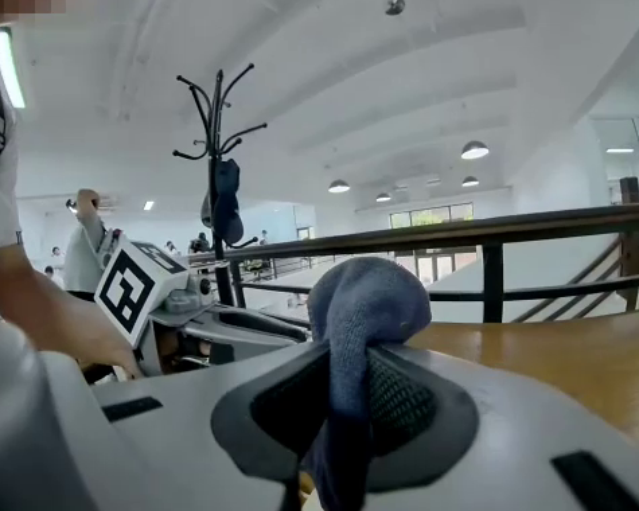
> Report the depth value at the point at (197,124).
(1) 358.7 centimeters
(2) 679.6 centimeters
(1) 358.7 centimeters
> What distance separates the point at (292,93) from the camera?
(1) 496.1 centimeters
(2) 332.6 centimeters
(2) 332.6 centimeters
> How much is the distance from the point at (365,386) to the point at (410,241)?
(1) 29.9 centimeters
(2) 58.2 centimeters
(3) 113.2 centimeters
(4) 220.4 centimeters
(2) 58.2 centimeters
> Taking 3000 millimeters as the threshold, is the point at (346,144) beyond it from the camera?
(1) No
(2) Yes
(2) Yes
